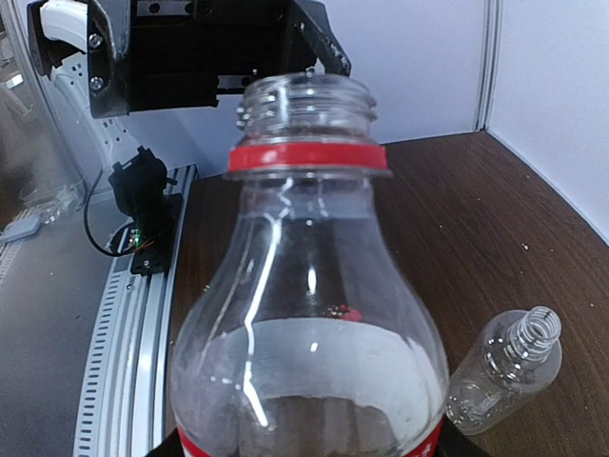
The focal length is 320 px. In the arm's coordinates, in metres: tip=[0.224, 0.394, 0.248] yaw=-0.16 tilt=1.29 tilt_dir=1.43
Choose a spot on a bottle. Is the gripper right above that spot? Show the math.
Bottle: at (512, 362)
Going straight down, the gripper lands at: (314, 399)
Offset right in the image: about 0.120 m
Offset up in the image: about 0.036 m
Image right, in the arm's axes = (cos(yaw), sin(yaw)) = (cos(-0.16), sin(-0.16)) = (0.987, -0.159)
Image up, in the arm's axes = (-sin(yaw), cos(yaw)) = (0.159, 0.987)
Move = offset right * image right + offset up * image up = 0.120 * (0.987, -0.159) + 0.036 * (0.159, 0.987) = (0.124, 0.016) m
New position = tip + move = (0.224, 0.394) + (0.124, 0.016) = (0.348, 0.410) m
Distance to move = sqrt(0.124^2 + 0.016^2) = 0.125 m
Lined up (within 0.02 m)? 0.125 >= 0.02, so no
